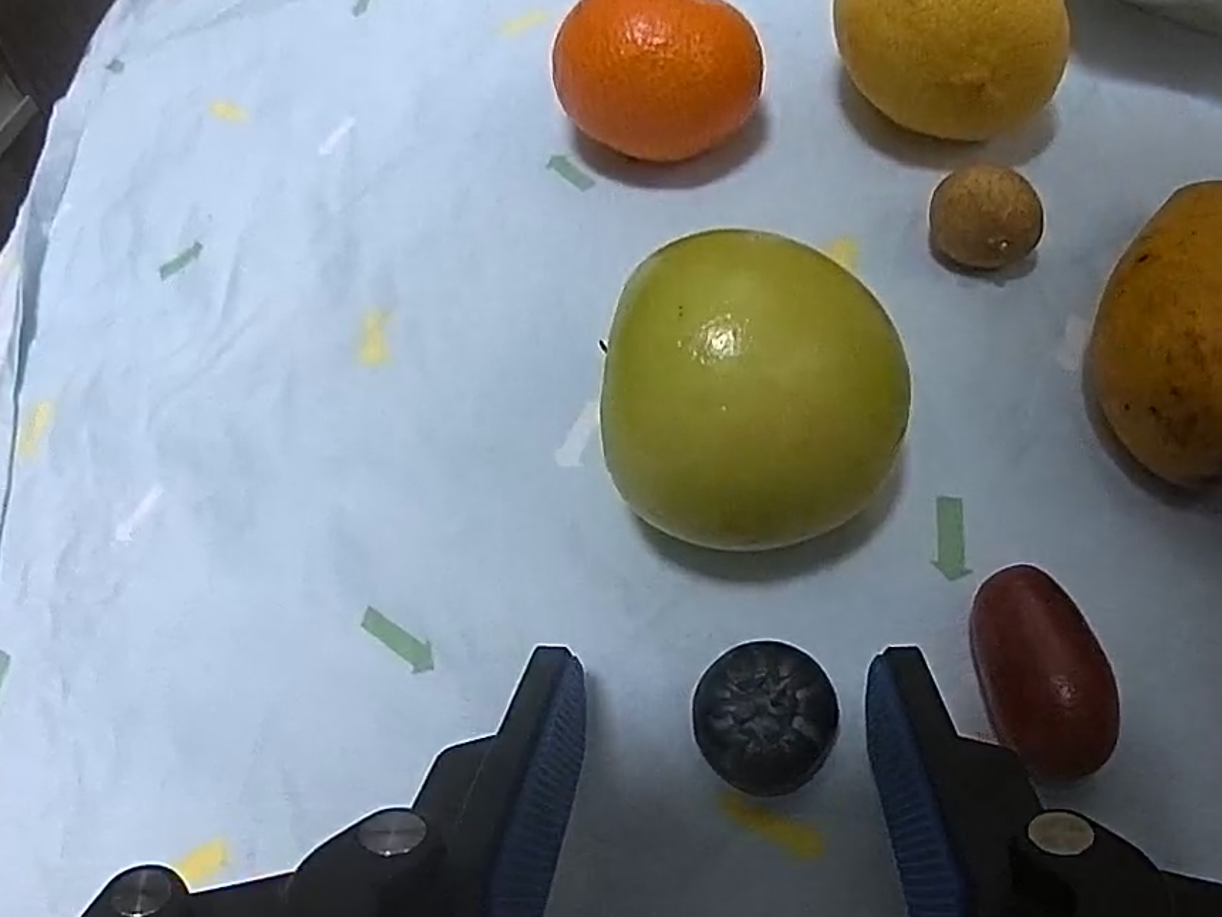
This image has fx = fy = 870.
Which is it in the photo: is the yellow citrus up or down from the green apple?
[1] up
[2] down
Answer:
[1]
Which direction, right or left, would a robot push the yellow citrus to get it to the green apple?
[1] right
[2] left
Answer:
[2]
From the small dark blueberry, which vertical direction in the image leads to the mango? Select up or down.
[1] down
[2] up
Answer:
[2]
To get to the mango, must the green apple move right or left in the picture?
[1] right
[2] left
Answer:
[1]
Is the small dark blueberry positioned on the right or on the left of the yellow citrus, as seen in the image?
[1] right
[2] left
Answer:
[2]
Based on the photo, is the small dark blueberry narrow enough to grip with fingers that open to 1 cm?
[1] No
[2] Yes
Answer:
[1]
